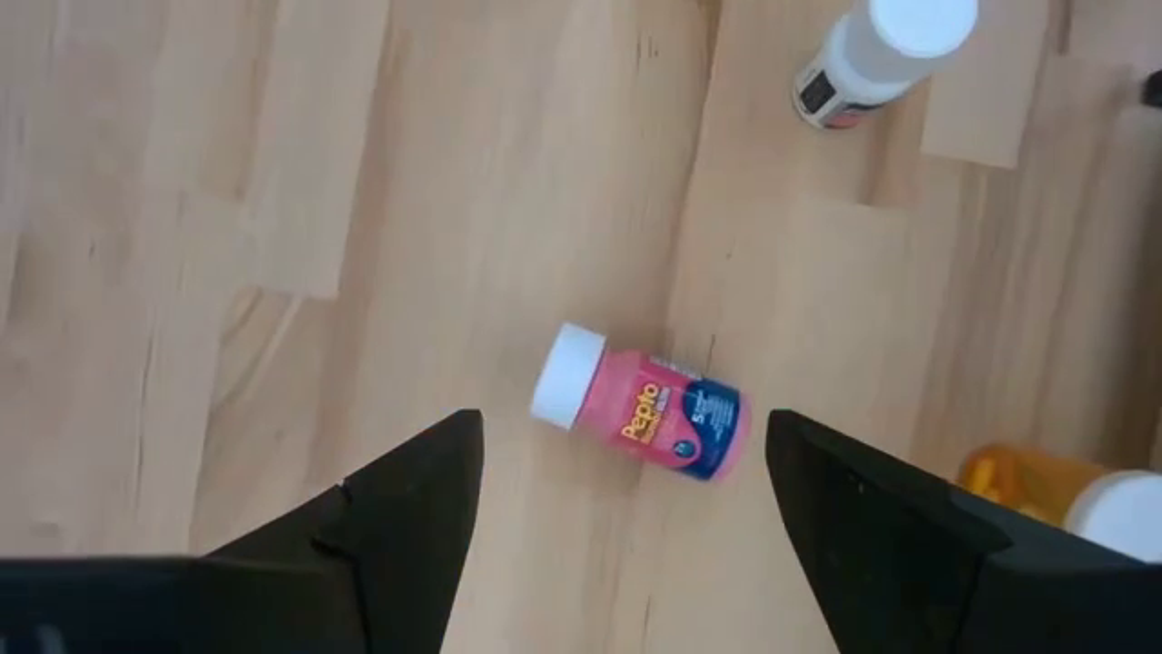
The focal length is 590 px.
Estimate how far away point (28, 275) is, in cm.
24.7
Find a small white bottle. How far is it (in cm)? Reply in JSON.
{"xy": [894, 37], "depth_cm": 17.9}
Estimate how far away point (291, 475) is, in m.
0.246
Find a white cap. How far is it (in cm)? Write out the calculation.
Position in the image: (578, 346)
Endpoints: (548, 422), (585, 329)
Span in the image = √((585 − 548)² + (422 − 329)²) = 100 px
Real span ≈ 3.7 cm
Depth = focal length × real span / span in the image = 590 × 3.7 / 100 = 21.8 cm
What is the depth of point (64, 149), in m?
0.247
